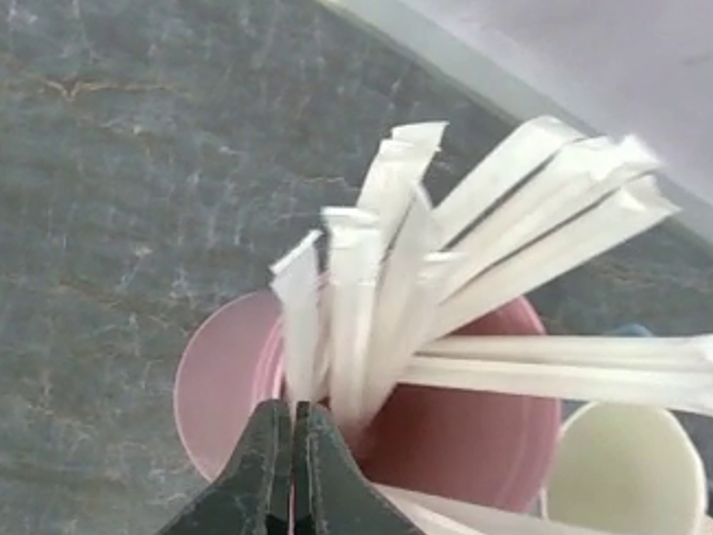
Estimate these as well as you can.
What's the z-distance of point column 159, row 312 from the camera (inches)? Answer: 16
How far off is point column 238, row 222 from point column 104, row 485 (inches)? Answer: 6
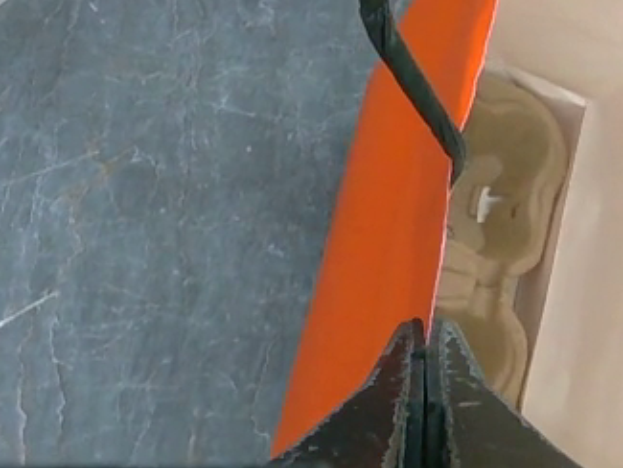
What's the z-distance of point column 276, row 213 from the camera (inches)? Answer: 18
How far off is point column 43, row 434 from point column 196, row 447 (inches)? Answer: 3
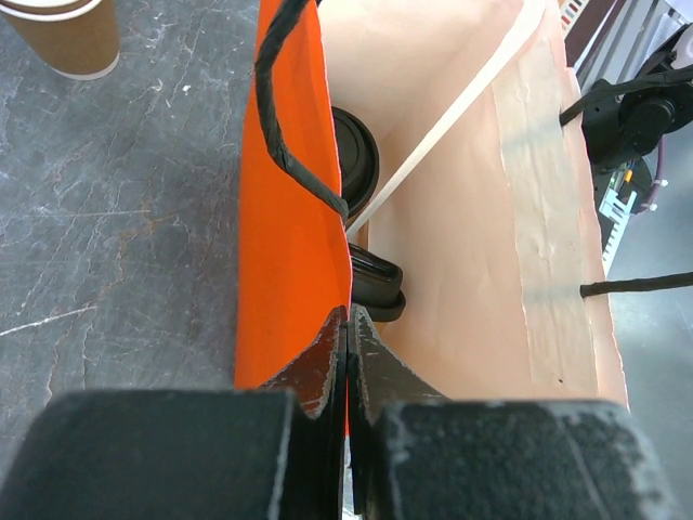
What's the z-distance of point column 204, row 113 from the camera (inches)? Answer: 15
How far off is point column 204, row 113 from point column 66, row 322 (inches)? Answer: 8
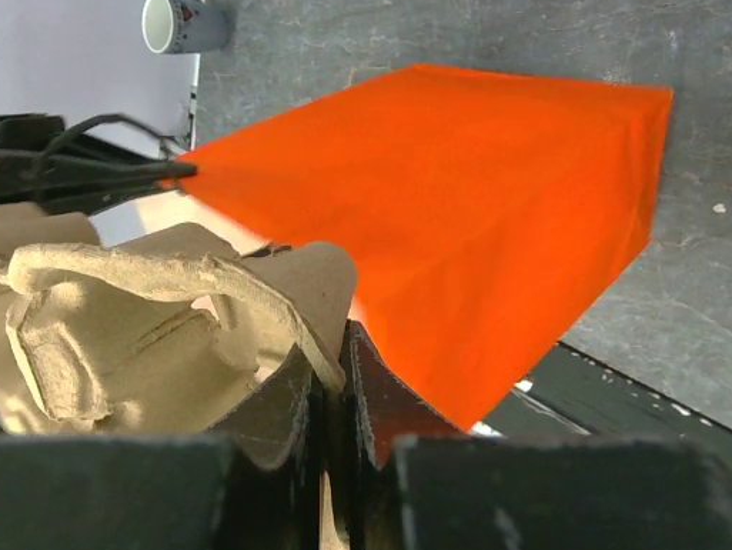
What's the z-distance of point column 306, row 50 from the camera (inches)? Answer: 24
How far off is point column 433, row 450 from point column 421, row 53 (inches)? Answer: 21
